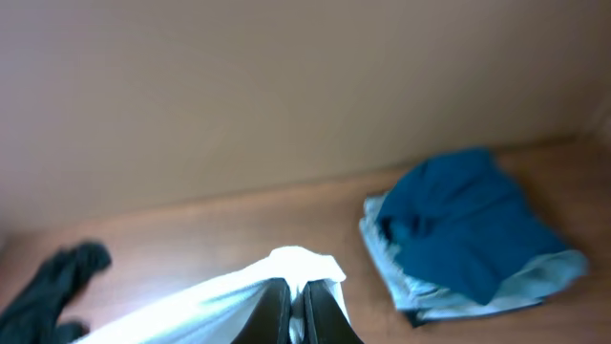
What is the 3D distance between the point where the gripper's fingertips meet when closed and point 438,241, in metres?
0.433

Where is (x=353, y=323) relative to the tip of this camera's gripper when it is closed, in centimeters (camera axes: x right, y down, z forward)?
(8.9, 22.9, 44.0)

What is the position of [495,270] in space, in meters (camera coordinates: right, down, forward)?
(0.272, 0.141, 0.435)

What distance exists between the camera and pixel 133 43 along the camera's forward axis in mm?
457

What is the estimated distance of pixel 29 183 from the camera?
0.748 metres

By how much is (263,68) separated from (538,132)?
1.839ft

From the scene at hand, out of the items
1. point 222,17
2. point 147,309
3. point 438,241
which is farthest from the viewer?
point 147,309

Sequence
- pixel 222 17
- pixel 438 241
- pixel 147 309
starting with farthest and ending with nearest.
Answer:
pixel 147 309 → pixel 438 241 → pixel 222 17

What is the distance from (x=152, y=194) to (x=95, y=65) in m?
0.383

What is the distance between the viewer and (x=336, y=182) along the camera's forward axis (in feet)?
2.401

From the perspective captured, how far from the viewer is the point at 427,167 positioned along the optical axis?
0.566 meters

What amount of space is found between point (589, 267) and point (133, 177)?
902mm

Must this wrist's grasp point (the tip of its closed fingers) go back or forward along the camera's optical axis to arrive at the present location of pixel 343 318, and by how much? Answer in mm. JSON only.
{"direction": "back", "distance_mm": 31}

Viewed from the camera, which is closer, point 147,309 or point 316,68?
point 316,68

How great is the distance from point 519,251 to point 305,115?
398 mm

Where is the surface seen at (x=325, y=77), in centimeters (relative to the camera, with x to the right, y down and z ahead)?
(3.7, -15.4, 51.1)

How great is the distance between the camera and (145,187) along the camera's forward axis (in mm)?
765

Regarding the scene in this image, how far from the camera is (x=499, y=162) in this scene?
0.644 metres

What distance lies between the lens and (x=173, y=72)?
499 mm

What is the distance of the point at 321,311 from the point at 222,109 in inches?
21.23

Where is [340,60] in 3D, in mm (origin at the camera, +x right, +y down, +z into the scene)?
(59, -174, 487)

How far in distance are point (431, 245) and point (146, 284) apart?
2.014ft

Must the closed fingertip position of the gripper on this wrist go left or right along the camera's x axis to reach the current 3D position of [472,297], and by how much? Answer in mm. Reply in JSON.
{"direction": "right", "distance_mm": 241}

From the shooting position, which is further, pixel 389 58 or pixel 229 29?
pixel 389 58

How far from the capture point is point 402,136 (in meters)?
0.625

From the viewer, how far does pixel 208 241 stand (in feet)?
2.379

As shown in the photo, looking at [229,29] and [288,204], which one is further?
[288,204]
